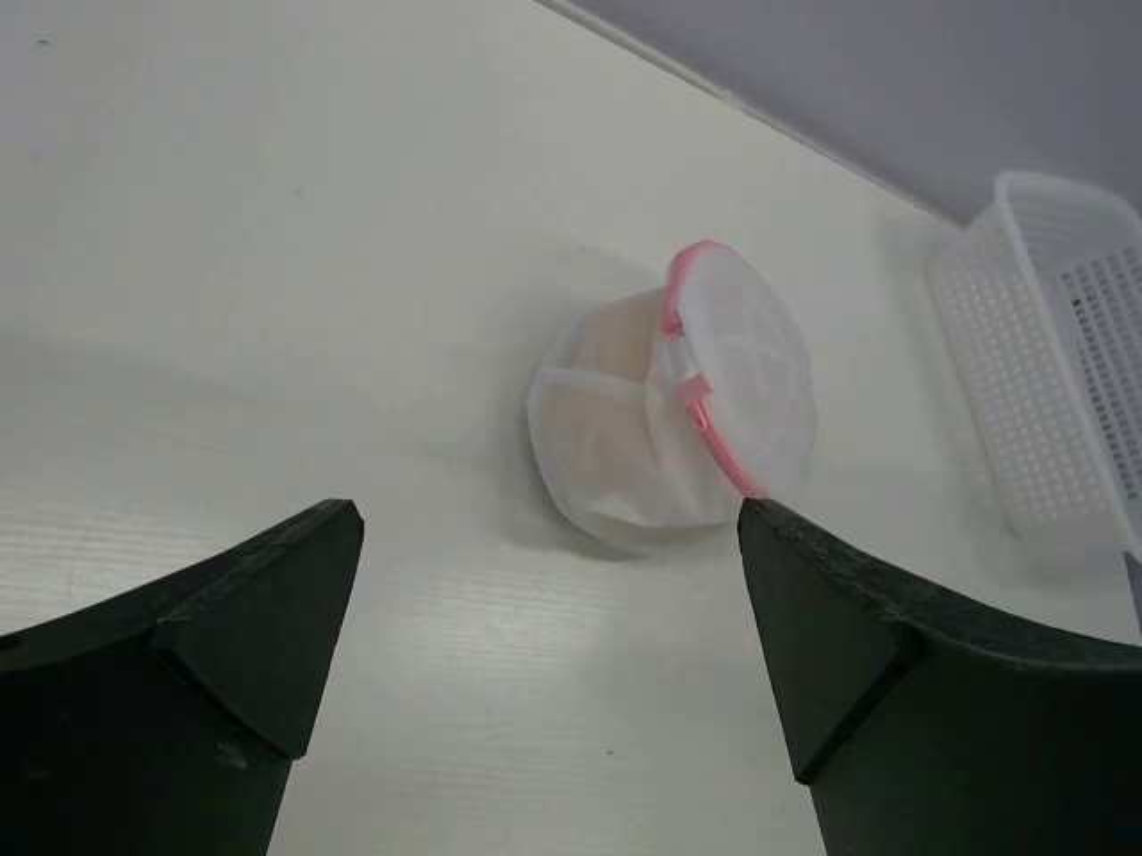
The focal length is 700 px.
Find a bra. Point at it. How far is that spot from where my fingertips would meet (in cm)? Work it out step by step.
Where the fingertips would meet: at (548, 514), depth ≈ 14.9 cm
Bra: at (600, 402), depth ≈ 35.3 cm
Ahead = object depth - fingertip depth = 35.3 - 14.9 = 20.4 cm
Right of the fingertips ≈ 1.8 cm
Down from the fingertips ≈ -3.4 cm
Straight-line distance = √(ahead² + right² + down²) = √(20.4² + 1.8² + (-3.4)²) = 20.8 cm
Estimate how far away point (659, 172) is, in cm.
53.9
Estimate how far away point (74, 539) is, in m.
0.294
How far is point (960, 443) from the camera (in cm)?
62.4
